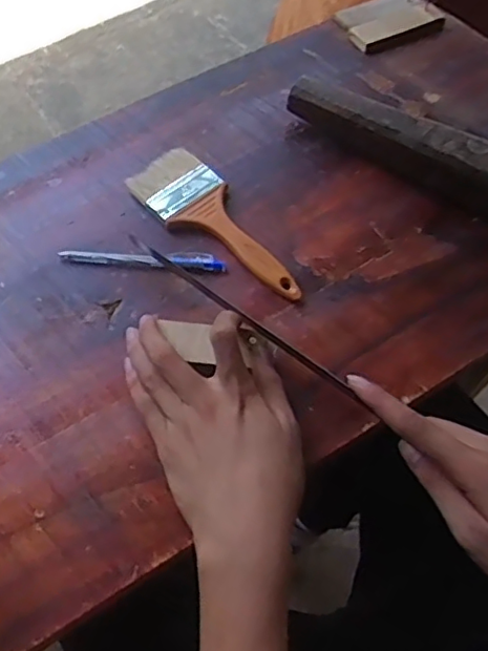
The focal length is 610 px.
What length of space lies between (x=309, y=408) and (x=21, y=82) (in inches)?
78.84

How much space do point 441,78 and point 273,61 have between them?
0.181m

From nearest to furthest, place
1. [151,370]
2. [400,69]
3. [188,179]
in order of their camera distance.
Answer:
[151,370], [188,179], [400,69]

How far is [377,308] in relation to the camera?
508mm

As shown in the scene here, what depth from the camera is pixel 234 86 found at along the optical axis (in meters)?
0.630

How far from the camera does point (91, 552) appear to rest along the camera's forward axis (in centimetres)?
39.9

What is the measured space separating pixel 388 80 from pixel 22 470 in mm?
527

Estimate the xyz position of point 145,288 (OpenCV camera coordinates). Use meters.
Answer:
(-0.083, -0.032, 0.501)

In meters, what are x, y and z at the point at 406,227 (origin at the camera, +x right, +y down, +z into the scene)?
(0.140, -0.088, 0.549)

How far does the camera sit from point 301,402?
1.514ft

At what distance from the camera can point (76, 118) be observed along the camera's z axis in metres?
1.875

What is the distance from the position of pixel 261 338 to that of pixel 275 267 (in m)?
0.066

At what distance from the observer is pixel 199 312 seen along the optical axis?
49.5 cm

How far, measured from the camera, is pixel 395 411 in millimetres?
421

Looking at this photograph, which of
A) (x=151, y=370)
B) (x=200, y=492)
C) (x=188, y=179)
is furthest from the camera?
(x=188, y=179)

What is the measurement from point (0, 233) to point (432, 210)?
0.382m

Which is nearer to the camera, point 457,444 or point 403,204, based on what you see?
point 457,444

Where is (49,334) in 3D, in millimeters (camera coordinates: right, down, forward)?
(-155, 6, 475)

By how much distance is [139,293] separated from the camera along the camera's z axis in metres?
0.497

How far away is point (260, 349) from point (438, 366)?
0.457 ft

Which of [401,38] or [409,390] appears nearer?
[409,390]

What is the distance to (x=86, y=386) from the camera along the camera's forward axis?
455 millimetres
